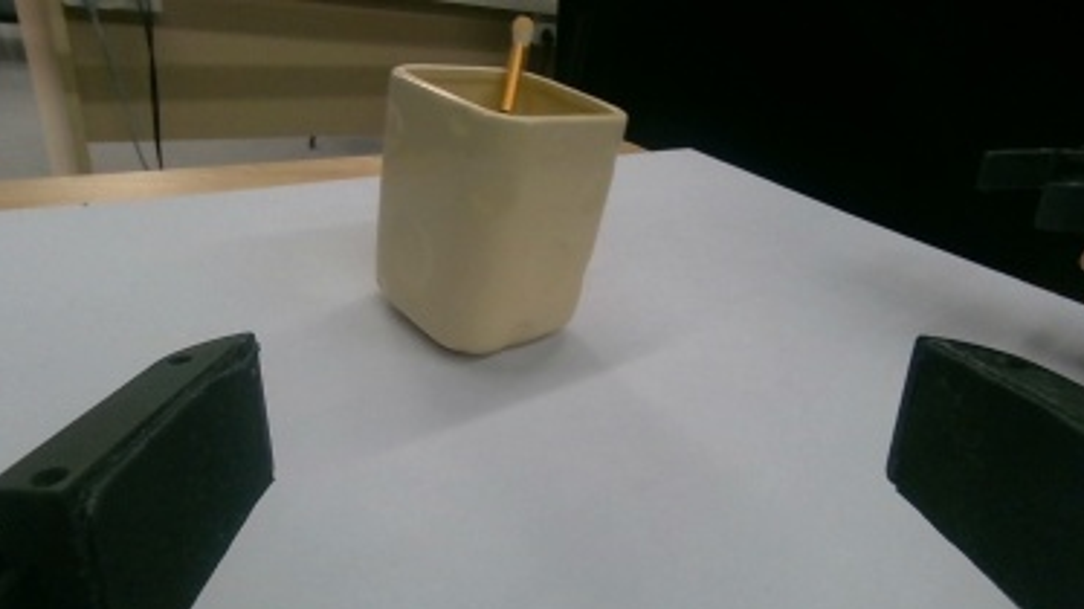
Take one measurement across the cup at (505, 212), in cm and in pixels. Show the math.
Actual size ≈ 9.8 cm
Edges: (381, 200), (597, 222)
Size in pixels = √((597 - 381)² + (222 - 200)²) = 217 px
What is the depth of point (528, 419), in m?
0.27
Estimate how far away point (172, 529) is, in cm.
6.9
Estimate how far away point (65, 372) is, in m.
0.24
